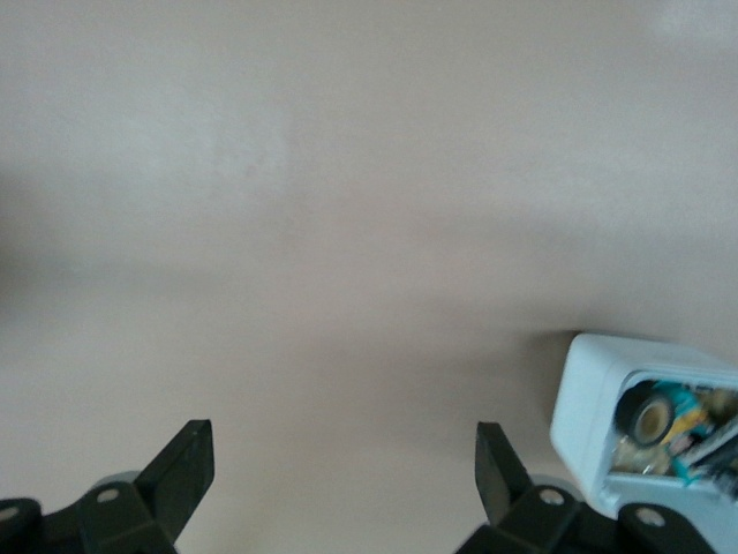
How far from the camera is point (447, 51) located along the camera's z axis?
0.440 metres

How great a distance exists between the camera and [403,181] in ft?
1.532

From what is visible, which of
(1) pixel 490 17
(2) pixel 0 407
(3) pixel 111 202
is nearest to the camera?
(1) pixel 490 17

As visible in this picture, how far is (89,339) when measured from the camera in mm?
503

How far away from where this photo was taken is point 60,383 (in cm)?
51.5

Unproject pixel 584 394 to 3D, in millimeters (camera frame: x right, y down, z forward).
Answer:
(212, 113, 446)

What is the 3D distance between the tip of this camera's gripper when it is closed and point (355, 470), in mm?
411

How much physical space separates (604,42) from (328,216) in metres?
0.327

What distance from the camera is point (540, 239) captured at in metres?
0.481

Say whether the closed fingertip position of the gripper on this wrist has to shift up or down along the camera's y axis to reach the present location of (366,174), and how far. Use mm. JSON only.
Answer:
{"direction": "up", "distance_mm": 174}

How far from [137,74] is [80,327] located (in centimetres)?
28.1

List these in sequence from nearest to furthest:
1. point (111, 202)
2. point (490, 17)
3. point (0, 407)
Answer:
point (490, 17)
point (111, 202)
point (0, 407)

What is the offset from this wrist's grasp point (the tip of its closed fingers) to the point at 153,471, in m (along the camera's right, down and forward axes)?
(-0.048, -0.012, -0.047)

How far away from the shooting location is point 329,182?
1.531 feet

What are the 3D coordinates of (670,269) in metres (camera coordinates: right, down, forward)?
(0.328, -0.014, 0.488)

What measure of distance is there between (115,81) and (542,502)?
519mm

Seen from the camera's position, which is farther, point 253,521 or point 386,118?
point 253,521

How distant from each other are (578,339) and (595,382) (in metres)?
0.066

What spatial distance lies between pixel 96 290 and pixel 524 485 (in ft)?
1.681

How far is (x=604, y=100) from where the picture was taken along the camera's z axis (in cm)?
45.1

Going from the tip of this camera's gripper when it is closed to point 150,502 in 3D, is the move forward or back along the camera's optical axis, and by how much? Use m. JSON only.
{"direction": "back", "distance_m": 0.051}

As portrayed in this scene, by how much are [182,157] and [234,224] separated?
3.35 inches

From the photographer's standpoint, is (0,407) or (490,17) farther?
(0,407)

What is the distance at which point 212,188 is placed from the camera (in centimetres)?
46.7

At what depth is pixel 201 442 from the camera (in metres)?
0.142

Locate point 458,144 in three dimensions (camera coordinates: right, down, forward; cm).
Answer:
(8.8, -14.1, 45.9)
